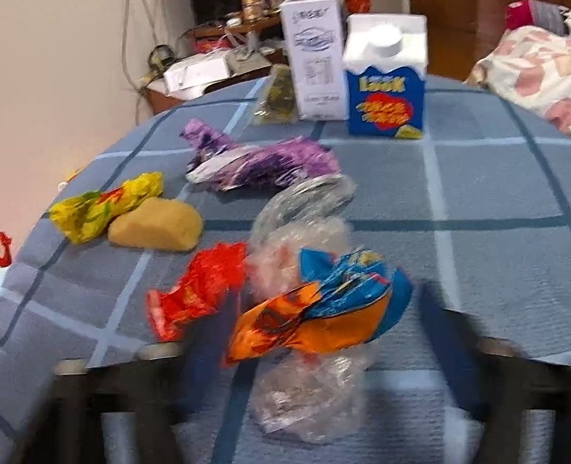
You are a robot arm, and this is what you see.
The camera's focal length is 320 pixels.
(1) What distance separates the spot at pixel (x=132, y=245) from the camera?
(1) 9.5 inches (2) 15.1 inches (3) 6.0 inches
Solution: (1) 9.5 inches
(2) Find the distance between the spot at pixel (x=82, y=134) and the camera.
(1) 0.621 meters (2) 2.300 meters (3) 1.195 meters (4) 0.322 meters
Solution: (3) 1.195 meters
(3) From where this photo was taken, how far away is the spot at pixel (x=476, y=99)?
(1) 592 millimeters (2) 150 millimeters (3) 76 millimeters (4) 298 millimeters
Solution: (4) 298 millimeters
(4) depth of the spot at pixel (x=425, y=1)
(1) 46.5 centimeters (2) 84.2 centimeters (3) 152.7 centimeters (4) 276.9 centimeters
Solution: (4) 276.9 centimeters
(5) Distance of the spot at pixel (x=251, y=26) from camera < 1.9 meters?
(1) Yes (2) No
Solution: (1) Yes
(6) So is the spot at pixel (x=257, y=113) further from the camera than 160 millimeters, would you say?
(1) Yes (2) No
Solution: (1) Yes
